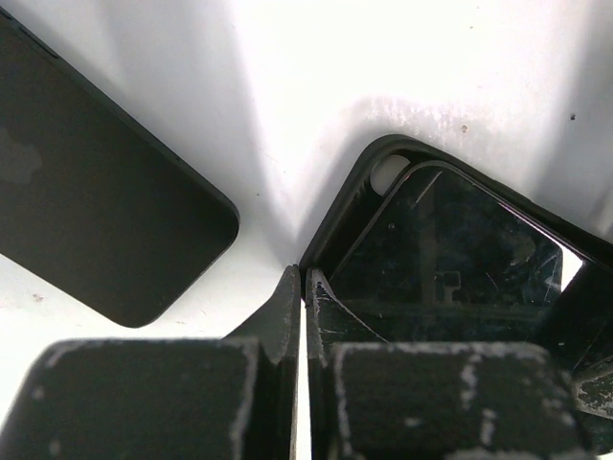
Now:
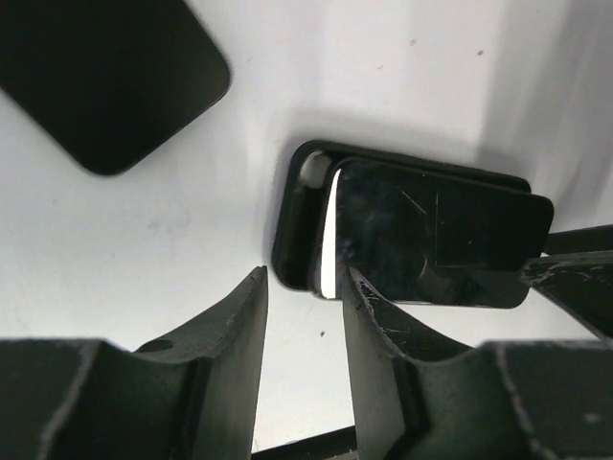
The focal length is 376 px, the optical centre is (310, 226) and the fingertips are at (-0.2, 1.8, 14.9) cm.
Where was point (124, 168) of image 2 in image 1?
[157, 316]
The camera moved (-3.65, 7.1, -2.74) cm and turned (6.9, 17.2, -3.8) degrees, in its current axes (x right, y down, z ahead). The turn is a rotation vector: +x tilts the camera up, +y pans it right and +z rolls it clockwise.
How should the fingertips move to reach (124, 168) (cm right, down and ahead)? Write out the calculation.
Same point in image 1: (157, 316)
Lens distortion: small
With the camera's turn undone = (157, 316) rotated by (-6.9, -17.2, 3.8) degrees = (-18, 373)
Parallax in y = 373 - 168 = 205 px
Pixels from centre = 373 - 226 = 147 px
Depth = (focal length * move down - pixels from centre * move ahead) / parallax = (376 * 7.1 - 147 * (-2.74)) / 205 = (2669.6 - (-402.78)) / 205 = 3072.38 / 205 = 15.0 cm
Right of the camera = (x - centre x) * depth / focal length = (124 - 310) * 15.0 / 376 = -7.4 cm
Down from the camera = (y - centre y) * depth / focal length = (168 - 226) * 15.0 / 376 = -2.3 cm
Offset = (right, down, depth) - fingertips = (-7.4, -2.3, 15.0) - (-0.2, 1.8, 14.9) = (-7.2, -4.1, 0.1) cm
Between the fingers? no
